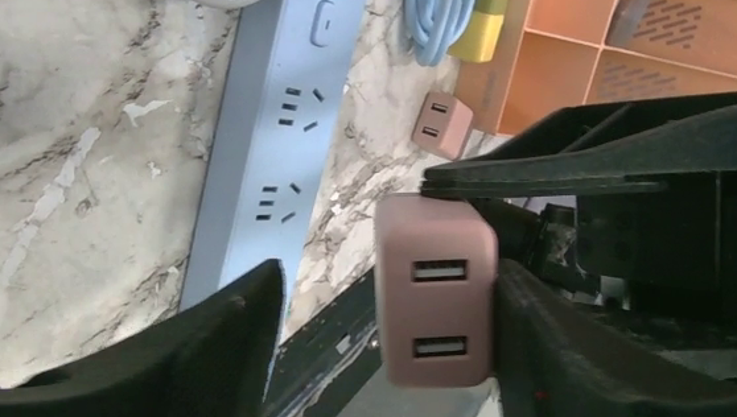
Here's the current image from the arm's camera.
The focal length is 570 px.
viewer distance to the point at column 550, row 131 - 19cm
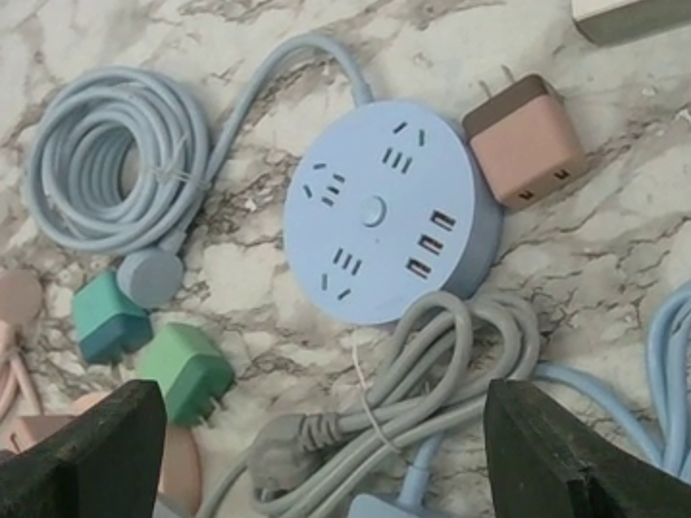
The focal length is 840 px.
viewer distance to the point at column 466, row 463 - 38cm
